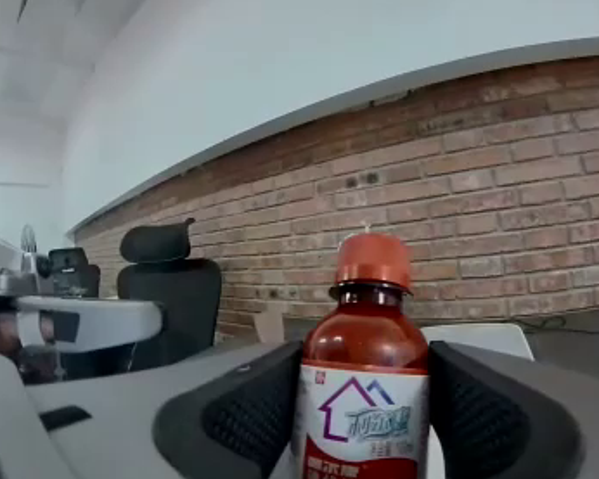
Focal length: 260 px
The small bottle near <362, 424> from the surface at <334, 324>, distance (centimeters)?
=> 3.4 cm
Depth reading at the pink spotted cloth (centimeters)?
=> I don't see any pink spotted cloth in this image.
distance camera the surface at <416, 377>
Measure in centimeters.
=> 7.6 cm
